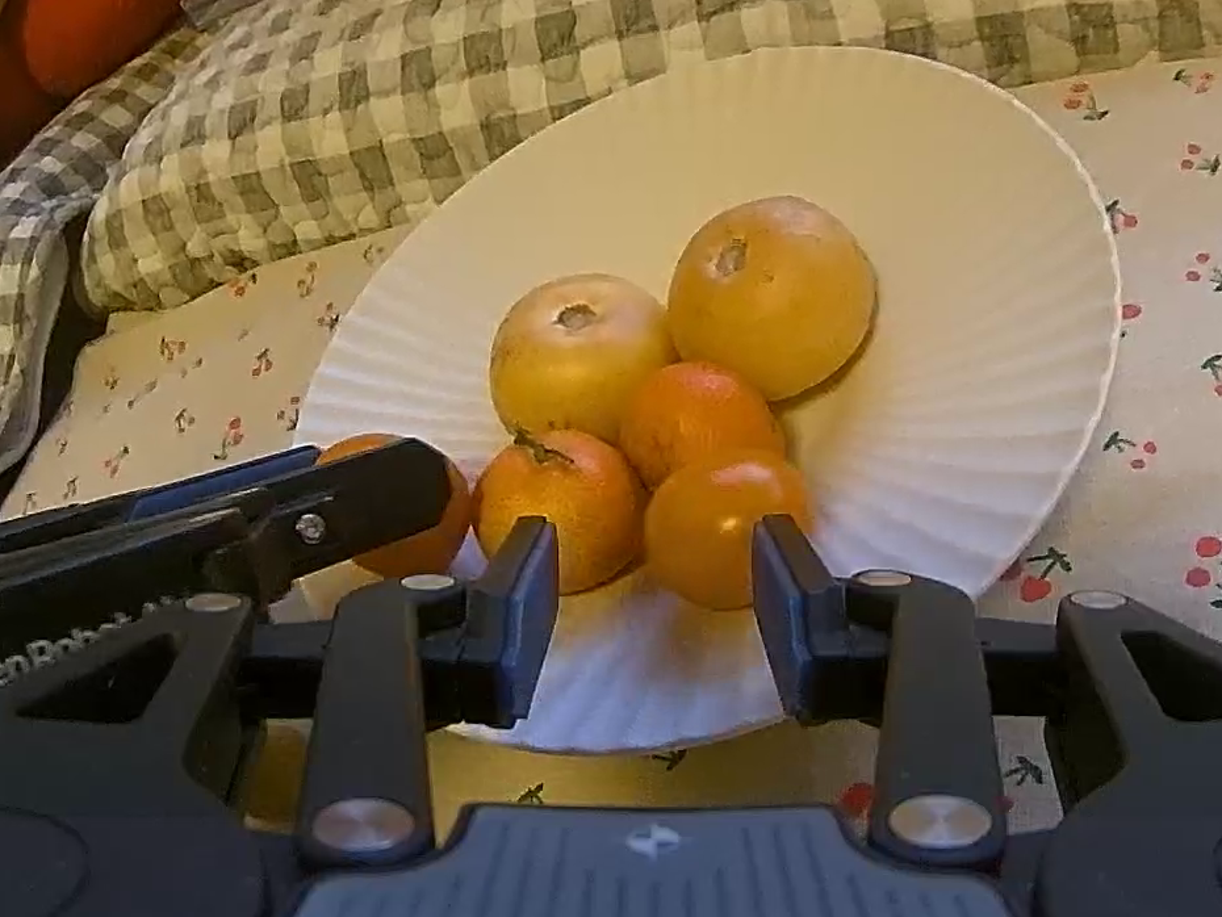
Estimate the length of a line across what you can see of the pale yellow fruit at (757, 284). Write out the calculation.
Real size ~ 4.9 cm
Endpoints: (684, 248), (864, 339)
Size in pixels = sqrt((864 - 684)**2 + (339 - 248)**2) = 202 px
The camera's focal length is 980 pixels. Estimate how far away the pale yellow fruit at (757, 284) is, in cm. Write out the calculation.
Depth = focal length * real size / size in pixels = 980 * 4.9 / 202 = 23.8 cm
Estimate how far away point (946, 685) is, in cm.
7.6
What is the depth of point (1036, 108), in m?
0.293
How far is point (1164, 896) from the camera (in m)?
0.045
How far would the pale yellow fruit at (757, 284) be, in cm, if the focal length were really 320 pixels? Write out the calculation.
Depth = focal length * real size / size in pixels = 320 * 4.9 / 202 = 7.8 cm
